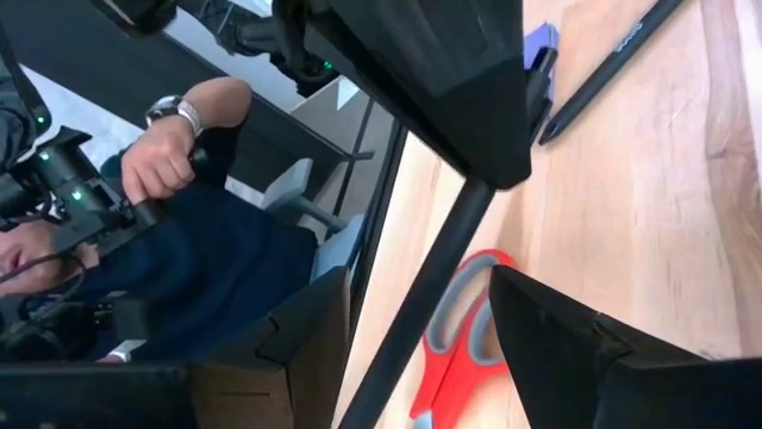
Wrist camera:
distance from fingertips to the black pen (millimeters): 167
